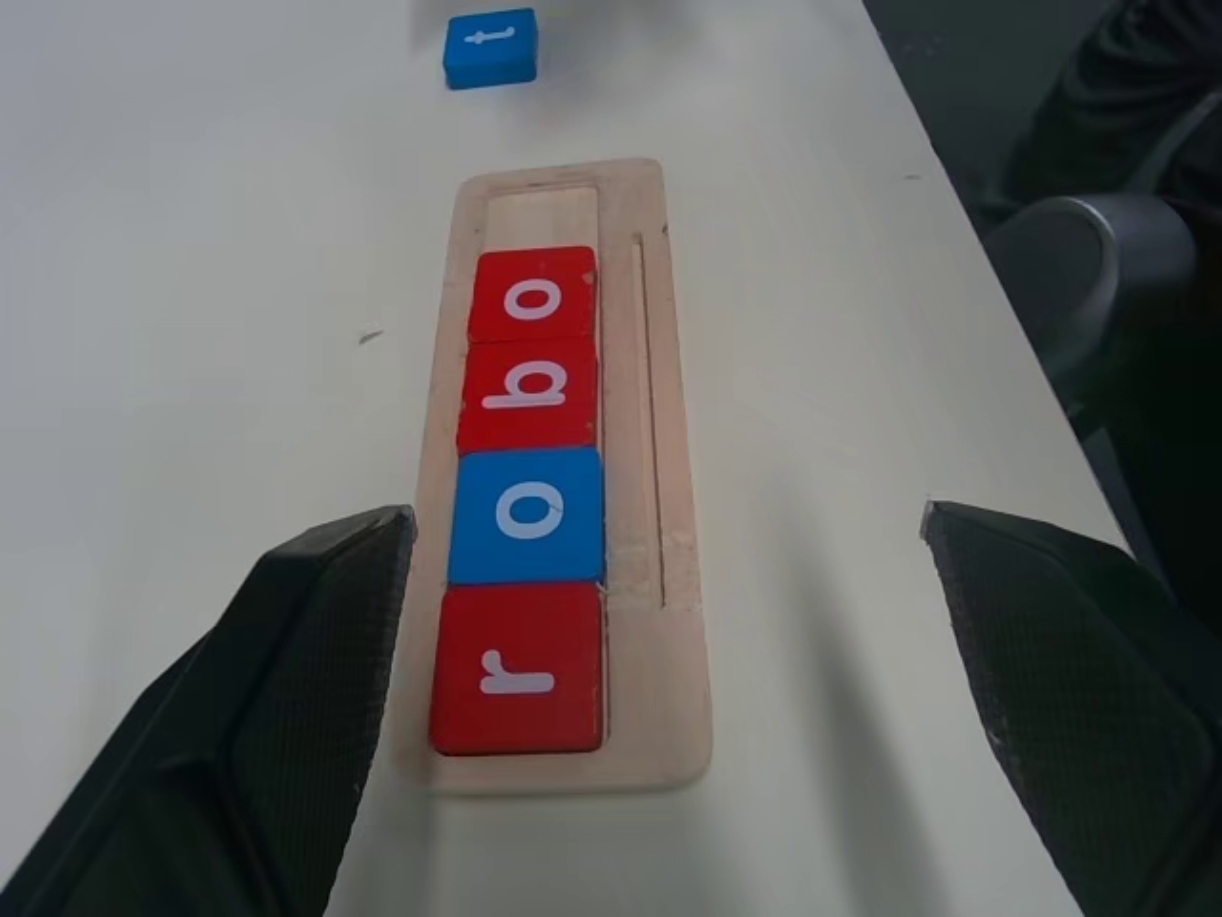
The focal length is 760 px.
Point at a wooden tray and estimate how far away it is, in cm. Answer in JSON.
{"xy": [600, 205], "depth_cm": 19.9}
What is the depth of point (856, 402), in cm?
16.4
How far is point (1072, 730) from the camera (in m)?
0.07
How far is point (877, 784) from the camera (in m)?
0.12
